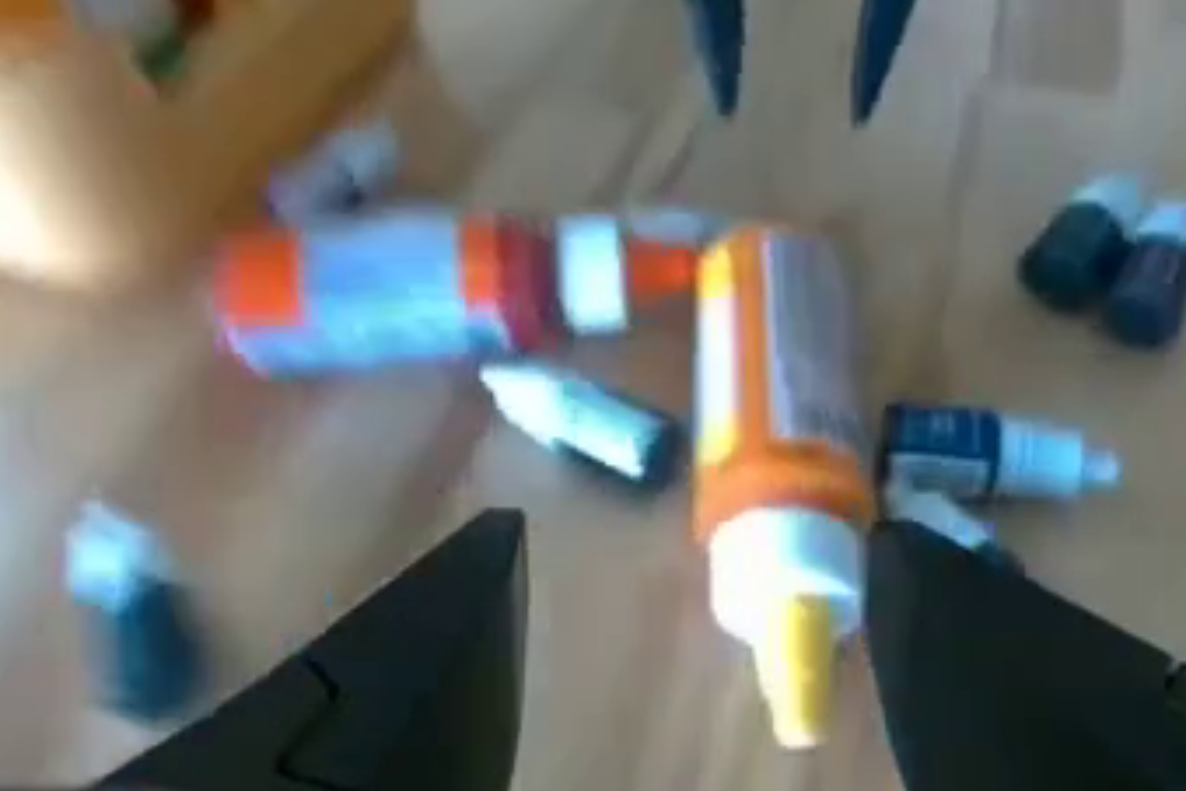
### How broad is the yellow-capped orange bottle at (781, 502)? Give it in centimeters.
Roughly 3.3 centimeters.

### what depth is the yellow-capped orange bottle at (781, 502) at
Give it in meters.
0.214 meters or so.

